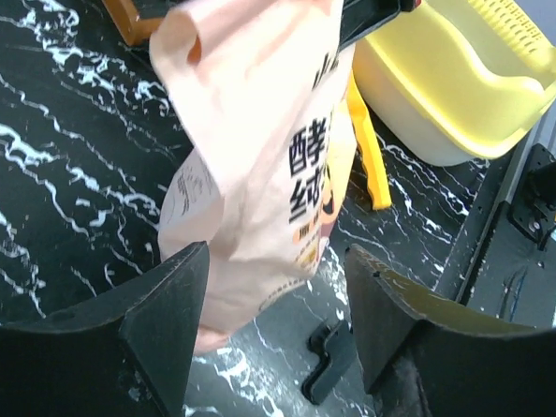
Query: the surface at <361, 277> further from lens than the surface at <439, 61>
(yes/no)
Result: No
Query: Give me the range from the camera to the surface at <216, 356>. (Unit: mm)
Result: 307 millimetres
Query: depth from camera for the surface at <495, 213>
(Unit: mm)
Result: 519 millimetres
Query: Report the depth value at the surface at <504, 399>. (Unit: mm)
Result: 51 millimetres
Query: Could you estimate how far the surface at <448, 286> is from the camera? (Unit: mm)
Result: 434 millimetres
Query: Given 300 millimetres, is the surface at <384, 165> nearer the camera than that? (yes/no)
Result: No
